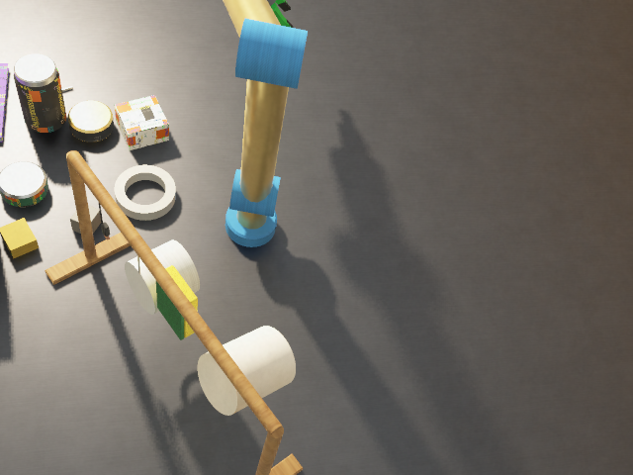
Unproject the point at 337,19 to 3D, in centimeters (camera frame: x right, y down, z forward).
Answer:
(5.1, -52.0, 184.1)

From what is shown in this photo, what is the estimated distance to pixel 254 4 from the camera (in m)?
1.03

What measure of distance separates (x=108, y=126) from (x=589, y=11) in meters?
1.28

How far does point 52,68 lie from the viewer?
1437mm

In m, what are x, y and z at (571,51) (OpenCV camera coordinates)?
(0.634, -0.462, 1.907)

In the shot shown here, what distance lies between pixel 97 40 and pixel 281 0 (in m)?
0.43

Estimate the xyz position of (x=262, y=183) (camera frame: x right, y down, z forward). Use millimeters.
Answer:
(-90, -90, 1290)

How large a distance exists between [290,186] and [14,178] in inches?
20.27

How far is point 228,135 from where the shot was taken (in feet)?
5.25

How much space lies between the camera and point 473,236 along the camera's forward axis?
5.098ft

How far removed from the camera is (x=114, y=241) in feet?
4.63

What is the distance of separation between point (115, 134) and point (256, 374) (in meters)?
0.72

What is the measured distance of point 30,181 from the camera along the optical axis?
1.43 m

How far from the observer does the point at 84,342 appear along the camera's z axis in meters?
1.31

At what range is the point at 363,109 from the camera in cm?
169.6

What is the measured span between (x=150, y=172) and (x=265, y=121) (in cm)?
47.4

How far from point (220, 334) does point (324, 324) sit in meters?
0.19

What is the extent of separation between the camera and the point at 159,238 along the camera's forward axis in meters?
1.44
